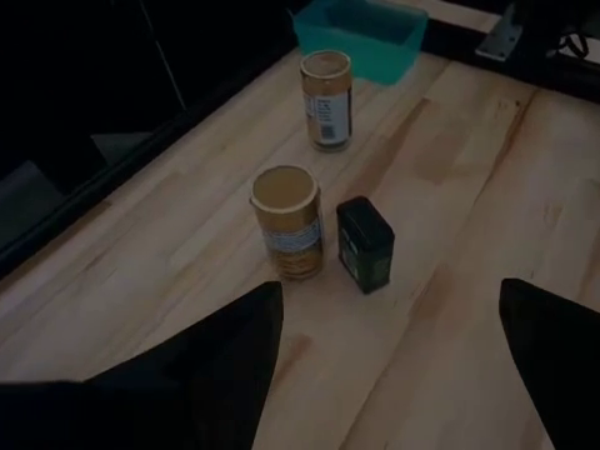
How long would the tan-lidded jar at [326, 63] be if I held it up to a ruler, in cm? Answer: Around 11.9 cm
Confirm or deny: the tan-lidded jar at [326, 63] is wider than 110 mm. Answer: Nope
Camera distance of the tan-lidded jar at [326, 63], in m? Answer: Around 0.466 m
